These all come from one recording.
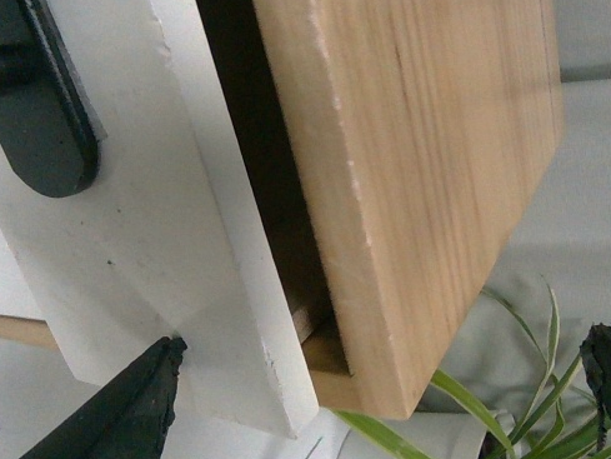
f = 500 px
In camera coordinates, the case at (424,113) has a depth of 11.3 cm.
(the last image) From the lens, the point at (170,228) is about 9.4 cm away.
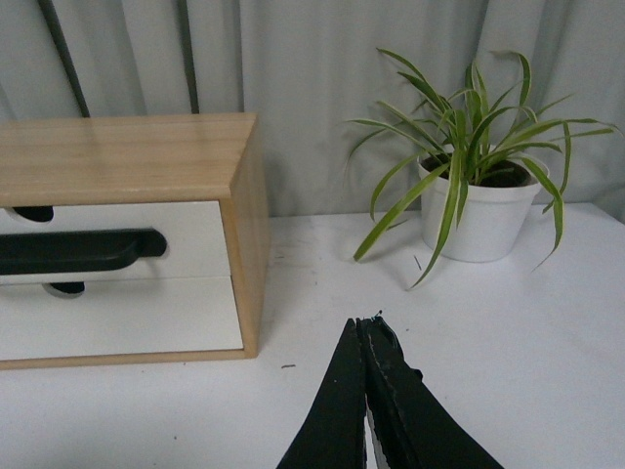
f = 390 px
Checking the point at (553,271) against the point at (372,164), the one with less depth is the point at (553,271).
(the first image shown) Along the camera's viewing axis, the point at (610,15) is 29.5 cm out.
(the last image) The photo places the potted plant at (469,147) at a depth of 54.4 cm.
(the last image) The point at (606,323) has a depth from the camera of 46.5 cm.
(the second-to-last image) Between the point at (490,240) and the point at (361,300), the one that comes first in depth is the point at (361,300).
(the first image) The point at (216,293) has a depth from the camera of 9.6 cm.
